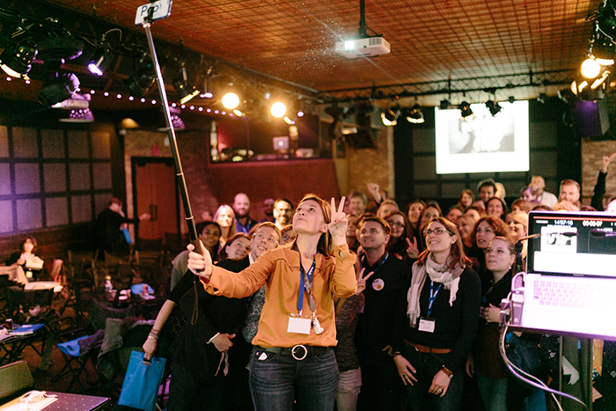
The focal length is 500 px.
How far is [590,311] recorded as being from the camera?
184 centimetres

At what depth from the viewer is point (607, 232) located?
1938 millimetres

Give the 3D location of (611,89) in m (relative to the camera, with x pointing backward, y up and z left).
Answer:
(-7.68, 1.80, -4.69)

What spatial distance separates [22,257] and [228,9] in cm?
456

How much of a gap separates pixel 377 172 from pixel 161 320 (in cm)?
943

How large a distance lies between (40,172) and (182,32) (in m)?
4.75

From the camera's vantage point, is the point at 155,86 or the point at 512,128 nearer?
the point at 155,86

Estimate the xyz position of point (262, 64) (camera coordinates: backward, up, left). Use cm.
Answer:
(-678, 192, 62)

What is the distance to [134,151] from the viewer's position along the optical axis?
1055 centimetres

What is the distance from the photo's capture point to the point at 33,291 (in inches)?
193

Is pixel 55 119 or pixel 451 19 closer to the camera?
pixel 451 19

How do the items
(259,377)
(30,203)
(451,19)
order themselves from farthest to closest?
(30,203) > (451,19) > (259,377)

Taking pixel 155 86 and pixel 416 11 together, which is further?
pixel 155 86

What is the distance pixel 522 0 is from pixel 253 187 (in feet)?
27.4

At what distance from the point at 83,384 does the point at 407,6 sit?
14.4 feet

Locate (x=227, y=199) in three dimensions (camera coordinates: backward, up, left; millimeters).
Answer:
(-12305, 153, 1996)

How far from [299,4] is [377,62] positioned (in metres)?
2.80

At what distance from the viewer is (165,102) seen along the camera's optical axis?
1.50 m

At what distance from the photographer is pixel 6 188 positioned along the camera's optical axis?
7816 mm

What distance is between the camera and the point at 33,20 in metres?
3.96

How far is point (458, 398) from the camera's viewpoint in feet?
8.79

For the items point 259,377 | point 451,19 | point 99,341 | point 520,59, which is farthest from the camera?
point 520,59

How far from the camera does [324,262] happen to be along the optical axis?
2.30m
